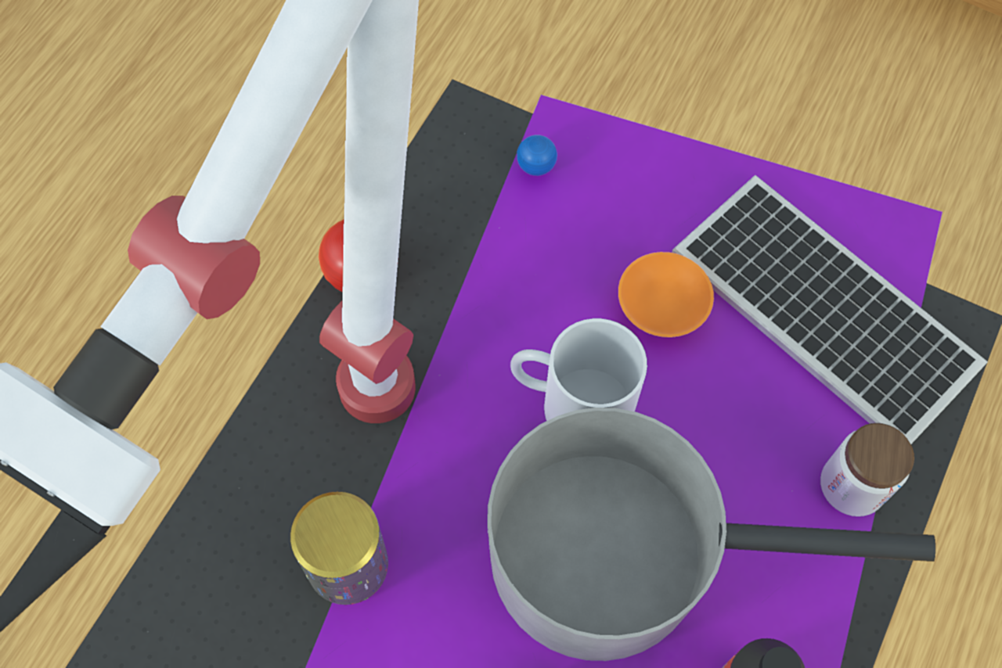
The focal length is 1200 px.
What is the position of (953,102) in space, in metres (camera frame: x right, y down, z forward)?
(0.918, -0.470, 2.434)

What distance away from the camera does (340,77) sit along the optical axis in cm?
244.6

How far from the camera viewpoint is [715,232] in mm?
1235

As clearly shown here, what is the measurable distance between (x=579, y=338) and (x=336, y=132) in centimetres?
140.0

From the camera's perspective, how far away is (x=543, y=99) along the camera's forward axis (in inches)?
52.12

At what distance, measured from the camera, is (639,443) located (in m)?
1.093

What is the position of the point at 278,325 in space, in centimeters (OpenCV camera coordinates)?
(-41.0, -1.5, 220.7)

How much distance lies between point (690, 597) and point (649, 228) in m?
0.388

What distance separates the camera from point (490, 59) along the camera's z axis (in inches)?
97.20

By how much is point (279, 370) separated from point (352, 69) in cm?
47.0

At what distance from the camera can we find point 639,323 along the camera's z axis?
1192mm

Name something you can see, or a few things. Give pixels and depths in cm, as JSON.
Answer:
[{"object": "keyboard", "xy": [830, 310], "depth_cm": 119.8}, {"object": "jar", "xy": [867, 469], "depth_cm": 104.6}]

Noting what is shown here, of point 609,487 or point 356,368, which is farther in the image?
point 609,487

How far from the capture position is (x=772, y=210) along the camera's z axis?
124.6cm

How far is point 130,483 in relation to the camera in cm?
73.0

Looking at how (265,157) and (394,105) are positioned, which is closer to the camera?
(265,157)

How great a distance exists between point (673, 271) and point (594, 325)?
169 millimetres

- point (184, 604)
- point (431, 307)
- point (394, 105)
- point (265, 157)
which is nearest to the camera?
point (265, 157)
